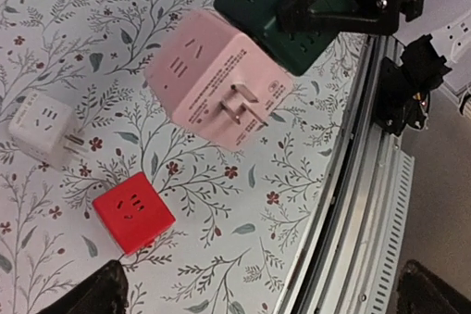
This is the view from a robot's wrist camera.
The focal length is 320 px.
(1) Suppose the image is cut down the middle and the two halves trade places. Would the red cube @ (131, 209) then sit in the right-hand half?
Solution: yes
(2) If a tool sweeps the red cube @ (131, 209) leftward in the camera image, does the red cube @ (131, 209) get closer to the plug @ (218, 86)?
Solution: no
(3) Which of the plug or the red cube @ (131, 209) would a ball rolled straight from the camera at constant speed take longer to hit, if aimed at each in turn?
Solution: the red cube
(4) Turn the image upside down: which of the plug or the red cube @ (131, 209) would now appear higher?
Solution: the red cube
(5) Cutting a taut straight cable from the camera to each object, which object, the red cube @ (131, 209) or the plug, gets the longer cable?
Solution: the red cube
